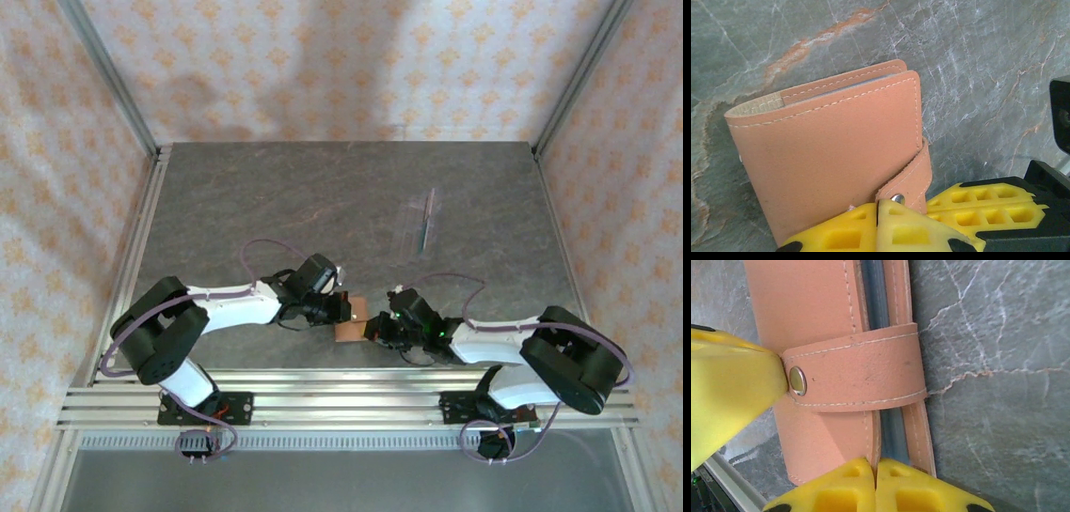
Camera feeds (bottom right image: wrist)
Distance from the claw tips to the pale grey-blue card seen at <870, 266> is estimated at 6 centimetres.
